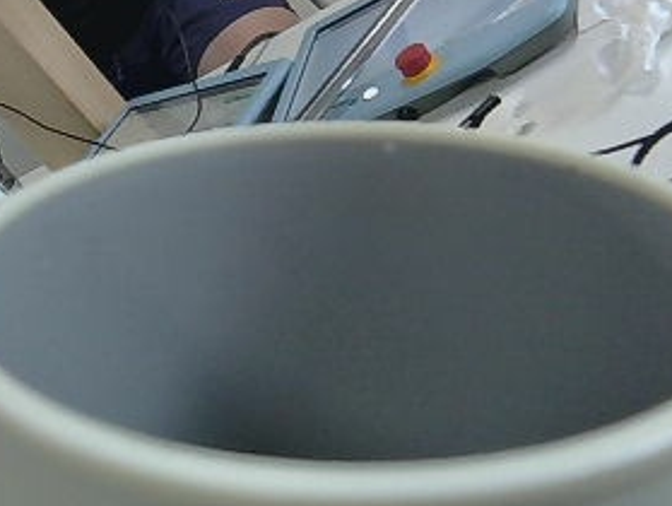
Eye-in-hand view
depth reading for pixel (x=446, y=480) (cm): 8.6
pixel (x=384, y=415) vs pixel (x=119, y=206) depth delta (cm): 2.3
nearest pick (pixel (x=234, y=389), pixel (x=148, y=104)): pixel (x=234, y=389)
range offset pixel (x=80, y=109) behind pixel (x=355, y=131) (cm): 115.8
